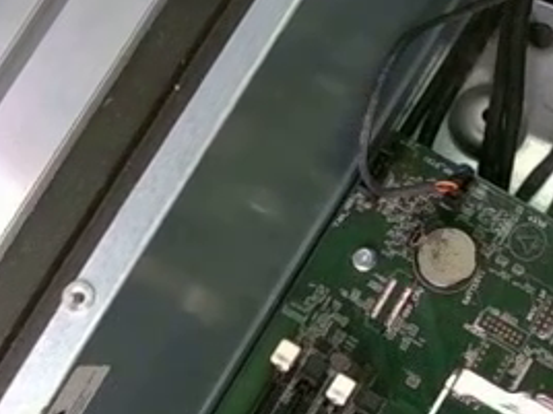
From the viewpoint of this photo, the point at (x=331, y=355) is 0.27 meters away.
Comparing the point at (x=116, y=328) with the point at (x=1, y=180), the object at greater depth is the point at (x=1, y=180).
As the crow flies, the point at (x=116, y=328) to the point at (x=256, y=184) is 0.05 meters.
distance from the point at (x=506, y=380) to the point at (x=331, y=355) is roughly 0.06 meters
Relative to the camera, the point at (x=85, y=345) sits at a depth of 0.13 meters.
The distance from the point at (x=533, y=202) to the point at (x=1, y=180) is 0.20 meters.
